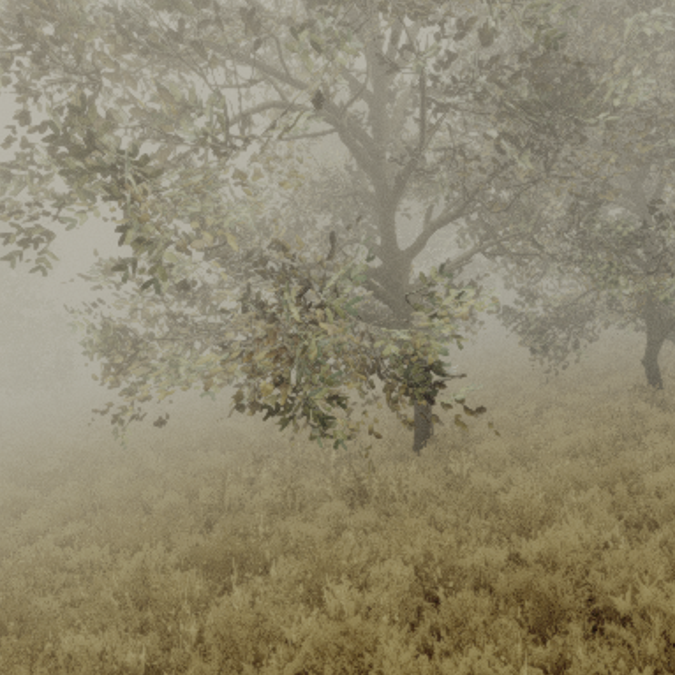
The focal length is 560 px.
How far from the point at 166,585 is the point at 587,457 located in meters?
6.24

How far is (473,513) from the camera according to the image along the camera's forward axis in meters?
7.05

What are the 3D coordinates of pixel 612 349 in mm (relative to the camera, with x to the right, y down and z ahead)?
(11235, 488, 22260)

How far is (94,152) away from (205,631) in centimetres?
520

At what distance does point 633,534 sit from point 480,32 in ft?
21.3

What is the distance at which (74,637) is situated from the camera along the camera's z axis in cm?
553

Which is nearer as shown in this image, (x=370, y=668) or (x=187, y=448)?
(x=370, y=668)

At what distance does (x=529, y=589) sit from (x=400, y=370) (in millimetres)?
3259

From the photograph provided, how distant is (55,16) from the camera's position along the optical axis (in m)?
6.22

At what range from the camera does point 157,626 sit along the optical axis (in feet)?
19.3

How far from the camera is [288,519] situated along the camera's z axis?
7700 mm

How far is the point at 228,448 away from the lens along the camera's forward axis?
14.1 metres

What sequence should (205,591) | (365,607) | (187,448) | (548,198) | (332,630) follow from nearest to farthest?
(332,630) < (365,607) < (205,591) < (548,198) < (187,448)

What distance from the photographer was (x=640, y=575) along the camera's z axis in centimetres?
480

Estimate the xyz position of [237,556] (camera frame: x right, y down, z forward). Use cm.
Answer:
(-112, 250, 669)

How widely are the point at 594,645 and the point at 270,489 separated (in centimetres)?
564

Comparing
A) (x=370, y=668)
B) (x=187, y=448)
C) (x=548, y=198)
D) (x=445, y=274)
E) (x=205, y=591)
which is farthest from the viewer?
(x=187, y=448)

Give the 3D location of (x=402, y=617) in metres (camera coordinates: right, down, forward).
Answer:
(0.62, 2.56, 5.27)

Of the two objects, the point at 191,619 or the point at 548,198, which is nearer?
the point at 191,619

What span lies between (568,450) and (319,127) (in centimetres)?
2351

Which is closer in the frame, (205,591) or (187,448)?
(205,591)

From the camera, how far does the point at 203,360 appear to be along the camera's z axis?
7785 millimetres

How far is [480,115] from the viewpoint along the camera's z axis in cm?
785
